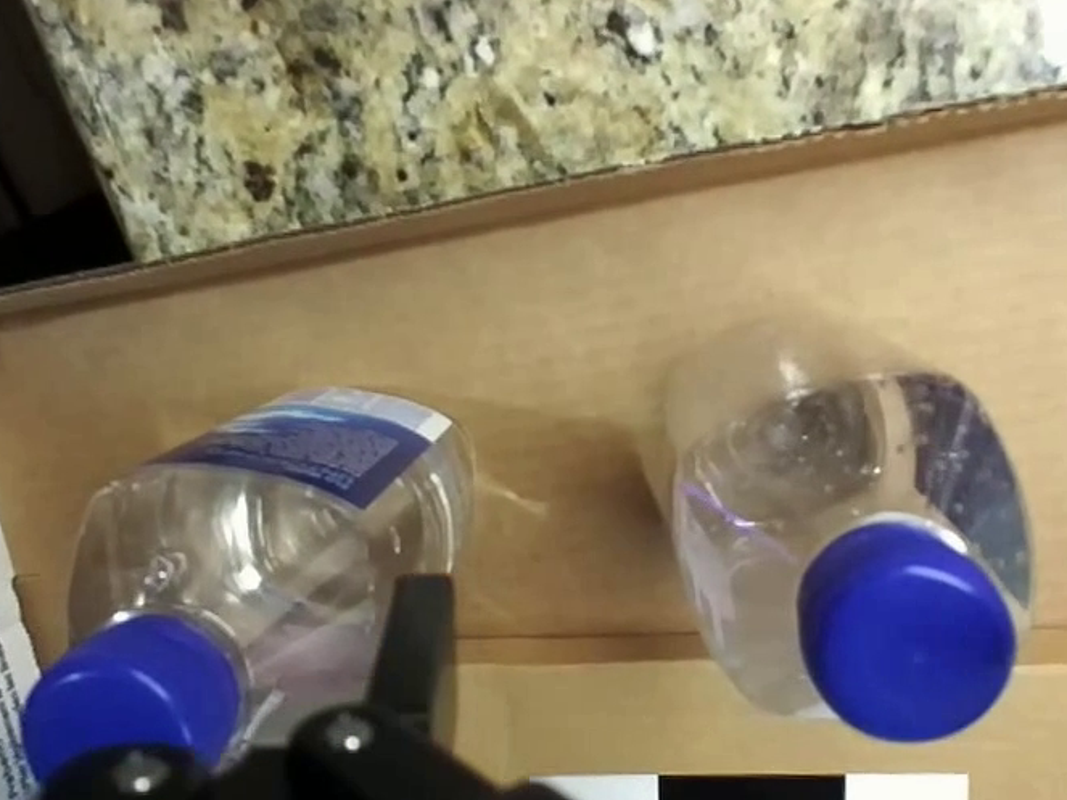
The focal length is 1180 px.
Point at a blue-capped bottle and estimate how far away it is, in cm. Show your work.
Location: (837, 490)
Endpoints: (685, 579), (1016, 478)
Size in pixels = √((1016 - 685)² + (579 - 478)²) = 346 px
Actual size ≈ 6.3 cm
Distance from the camera = focal length × actual size / size in pixels = 1180 × 6.3 / 346 = 21.5 cm
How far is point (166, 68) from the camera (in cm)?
33.8
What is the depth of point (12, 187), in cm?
121.5
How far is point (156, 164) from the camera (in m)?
0.345
